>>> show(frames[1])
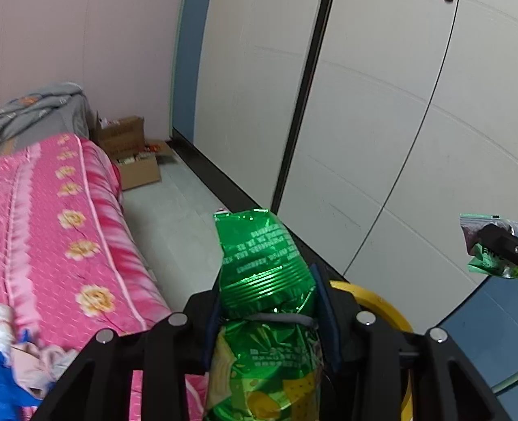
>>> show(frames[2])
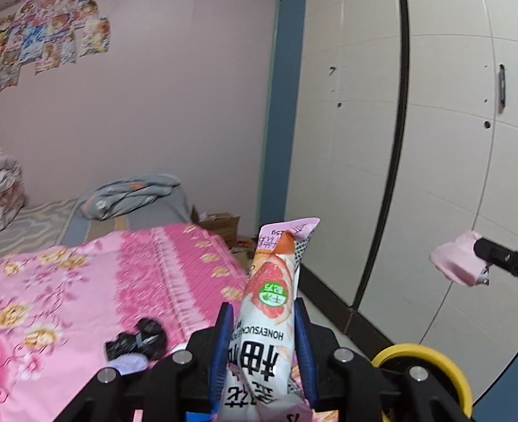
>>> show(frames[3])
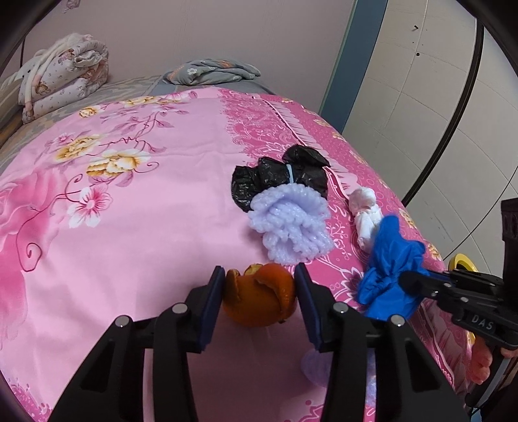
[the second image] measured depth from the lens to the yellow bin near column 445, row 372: 371 mm
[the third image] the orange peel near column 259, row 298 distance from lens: 107 mm
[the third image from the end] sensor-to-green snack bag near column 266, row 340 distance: 78 mm
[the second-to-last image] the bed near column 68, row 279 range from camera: 506 mm
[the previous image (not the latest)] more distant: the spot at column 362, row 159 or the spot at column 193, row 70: the spot at column 193, row 70
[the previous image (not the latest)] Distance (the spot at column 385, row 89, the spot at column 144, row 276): 1095 mm
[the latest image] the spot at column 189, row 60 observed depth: 1038 mm
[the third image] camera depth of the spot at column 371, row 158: 1089 mm
